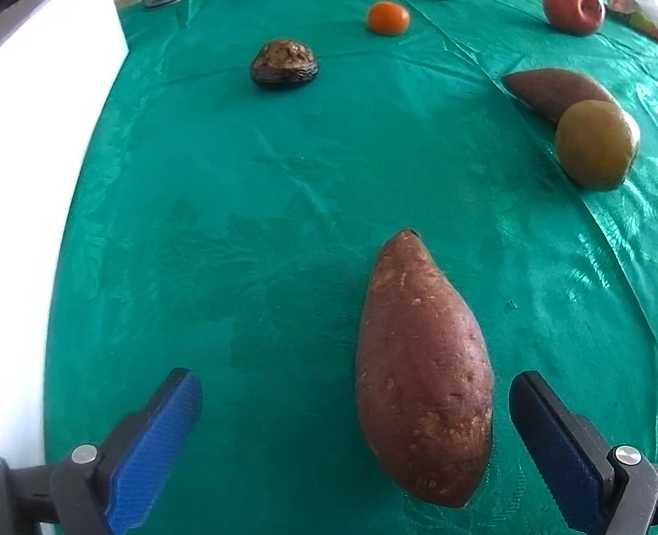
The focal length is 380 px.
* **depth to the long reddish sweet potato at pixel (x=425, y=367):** 96mm.
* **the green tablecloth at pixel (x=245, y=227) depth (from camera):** 166mm.
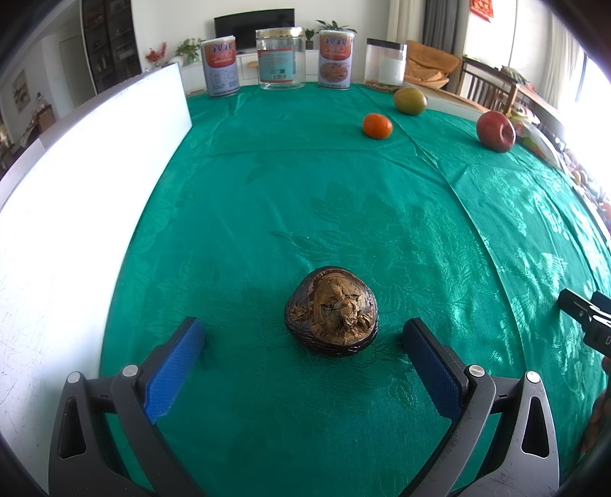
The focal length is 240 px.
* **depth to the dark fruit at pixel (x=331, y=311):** 94mm.
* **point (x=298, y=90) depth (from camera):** 350mm.
